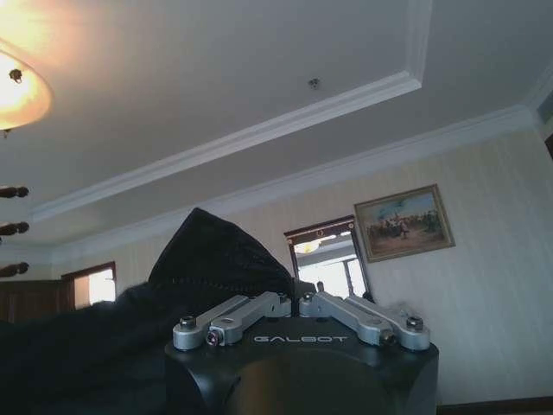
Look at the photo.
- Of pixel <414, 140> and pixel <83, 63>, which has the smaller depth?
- That would be pixel <83, 63>.
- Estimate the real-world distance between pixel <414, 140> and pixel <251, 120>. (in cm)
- Around 172 centimetres, point to point.
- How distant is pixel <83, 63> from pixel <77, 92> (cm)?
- My estimate is 28 centimetres.
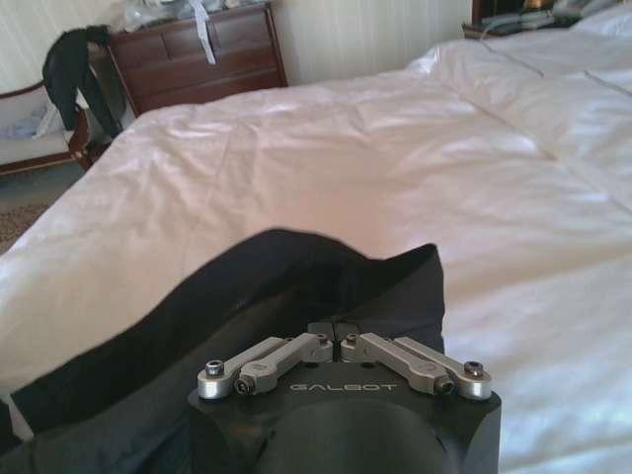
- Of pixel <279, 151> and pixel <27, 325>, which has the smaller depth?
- That would be pixel <27, 325>.
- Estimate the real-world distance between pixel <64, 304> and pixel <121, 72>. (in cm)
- Around 272 centimetres, point to point.
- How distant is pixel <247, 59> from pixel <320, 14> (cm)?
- My estimate is 80 centimetres.
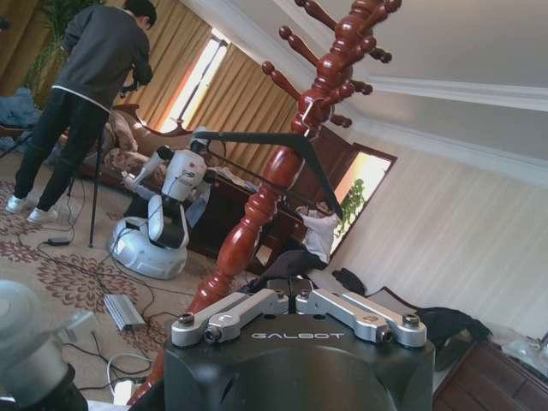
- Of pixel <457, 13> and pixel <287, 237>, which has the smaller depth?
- That would be pixel <457, 13>.
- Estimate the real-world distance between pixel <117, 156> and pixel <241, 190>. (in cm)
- Around 135 centimetres, point to point.
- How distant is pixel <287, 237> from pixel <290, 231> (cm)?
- My estimate is 9 centimetres.
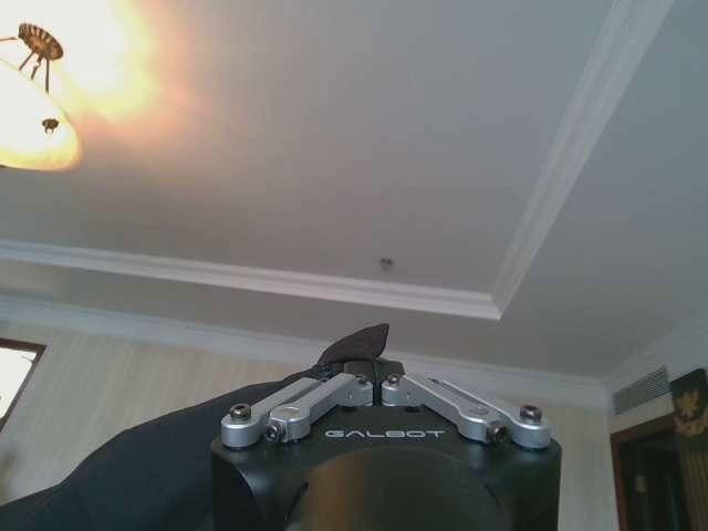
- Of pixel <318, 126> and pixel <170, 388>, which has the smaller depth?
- That would be pixel <318, 126>.
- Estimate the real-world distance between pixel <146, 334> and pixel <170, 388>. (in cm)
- Around 61 centimetres, point to point.
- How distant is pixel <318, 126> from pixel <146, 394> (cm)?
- My estimate is 307 centimetres.
